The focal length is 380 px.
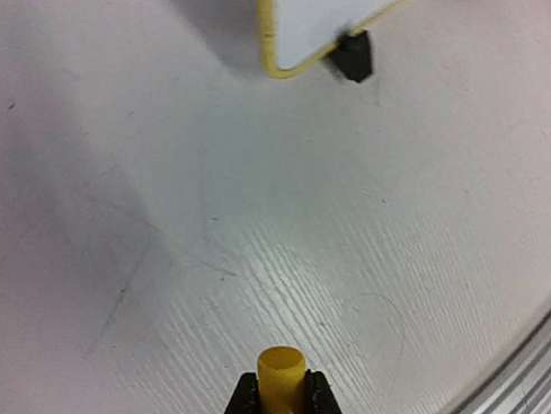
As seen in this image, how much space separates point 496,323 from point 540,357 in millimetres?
71

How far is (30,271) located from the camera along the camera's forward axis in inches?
6.93

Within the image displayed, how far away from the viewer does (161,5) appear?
0.192m

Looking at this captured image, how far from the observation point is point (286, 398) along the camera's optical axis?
8.0 cm

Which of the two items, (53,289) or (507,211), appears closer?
(53,289)

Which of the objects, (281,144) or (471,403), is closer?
(281,144)

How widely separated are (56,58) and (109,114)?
0.047 metres

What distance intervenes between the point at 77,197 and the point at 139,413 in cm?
12.6

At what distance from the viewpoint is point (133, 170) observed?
0.625 feet

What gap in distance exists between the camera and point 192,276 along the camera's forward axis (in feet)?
0.653

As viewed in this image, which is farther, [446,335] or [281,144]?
[446,335]

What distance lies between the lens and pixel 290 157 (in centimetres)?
21.3

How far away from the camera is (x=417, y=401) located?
0.785 feet

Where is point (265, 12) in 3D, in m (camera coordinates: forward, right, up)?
(0.138, -0.004, 0.076)

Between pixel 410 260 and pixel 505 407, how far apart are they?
174 millimetres

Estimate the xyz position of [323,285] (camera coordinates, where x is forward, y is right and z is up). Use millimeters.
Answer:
(219, 28, -46)

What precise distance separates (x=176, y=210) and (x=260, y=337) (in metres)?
0.085

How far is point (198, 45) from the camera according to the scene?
0.198 metres

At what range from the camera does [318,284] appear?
0.714 feet

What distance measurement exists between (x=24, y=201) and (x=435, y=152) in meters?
0.251

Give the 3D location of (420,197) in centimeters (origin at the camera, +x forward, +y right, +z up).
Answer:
(23.6, 9.4, 0.5)
